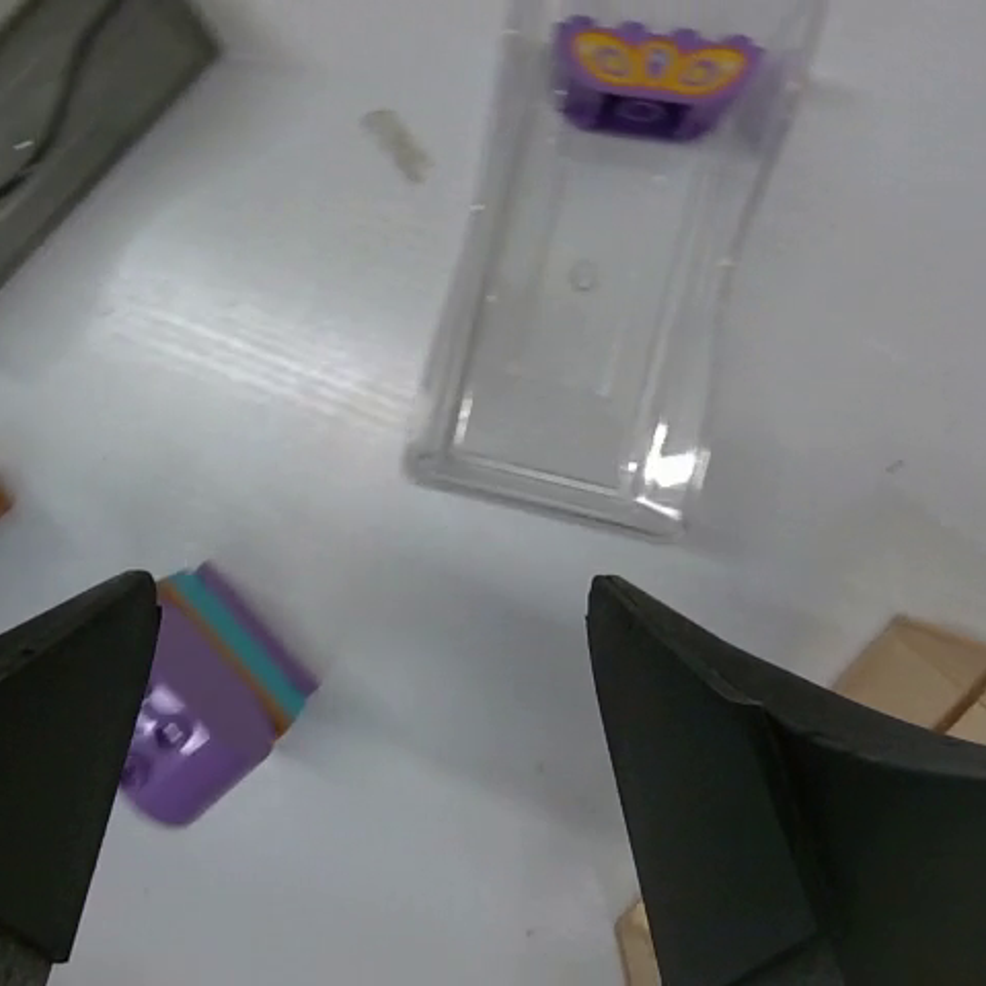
Prompt: If the purple lego at (631, 81) slid straight toward the gripper, which way would it move across this image, right or left?
Response: left

Prompt: After the purple studded plastic brick at (202, 738) and the purple lego at (631, 81) trade places, the purple studded plastic brick at (202, 738) ends up on which side of where it started in the image, left or right?
Response: right

